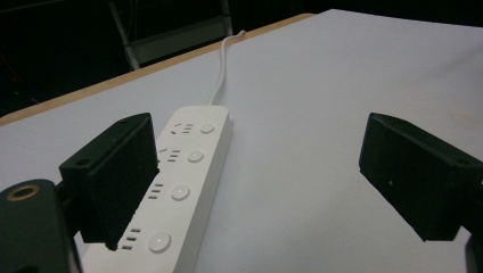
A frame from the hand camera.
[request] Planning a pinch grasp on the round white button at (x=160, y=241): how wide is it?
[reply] About 1.5 cm.
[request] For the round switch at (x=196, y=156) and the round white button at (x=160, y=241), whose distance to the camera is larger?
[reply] The round switch is further.
